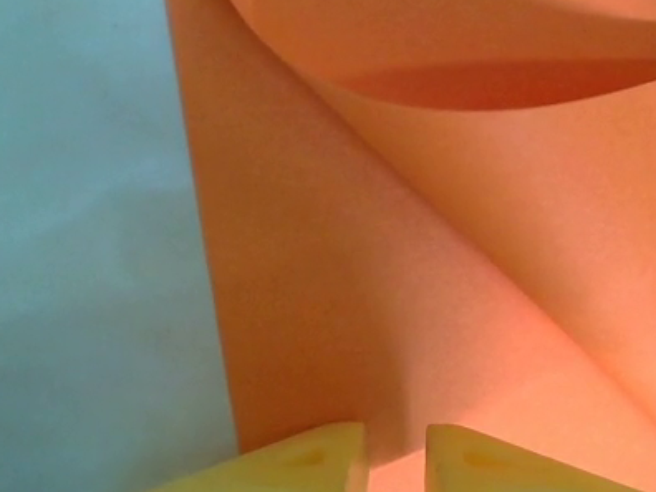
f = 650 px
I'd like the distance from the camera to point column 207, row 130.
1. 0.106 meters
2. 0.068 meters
2

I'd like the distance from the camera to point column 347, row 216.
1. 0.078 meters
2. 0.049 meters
1

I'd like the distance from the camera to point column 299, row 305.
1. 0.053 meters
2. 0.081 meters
2

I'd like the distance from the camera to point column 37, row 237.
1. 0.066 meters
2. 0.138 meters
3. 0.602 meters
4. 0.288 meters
1

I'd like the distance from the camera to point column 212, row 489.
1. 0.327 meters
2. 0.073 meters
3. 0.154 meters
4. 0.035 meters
2

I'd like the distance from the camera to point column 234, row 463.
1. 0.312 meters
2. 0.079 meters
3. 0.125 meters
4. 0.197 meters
2

